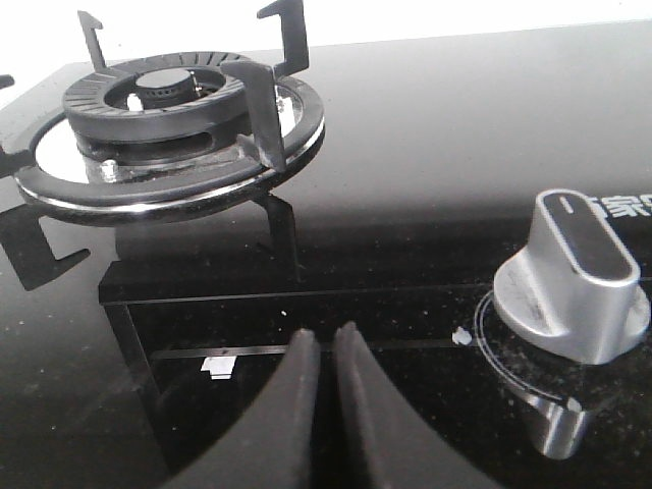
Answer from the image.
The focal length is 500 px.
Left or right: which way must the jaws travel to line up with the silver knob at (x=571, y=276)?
right

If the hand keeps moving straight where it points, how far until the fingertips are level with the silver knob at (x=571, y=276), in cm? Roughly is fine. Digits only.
2

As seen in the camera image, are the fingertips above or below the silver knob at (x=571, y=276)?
below

